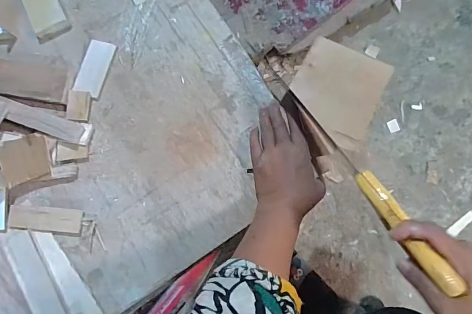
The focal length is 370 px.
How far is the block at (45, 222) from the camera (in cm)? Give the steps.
Edge pixels: (8, 216), (82, 223)
Actual size ≈ 10.4 cm
Apparent size = √((82 - 8)² + (223 - 216)²) = 74 px
Depth = focal length × actual size / apparent size = 370 × 10.4 / 74 = 52.0 cm
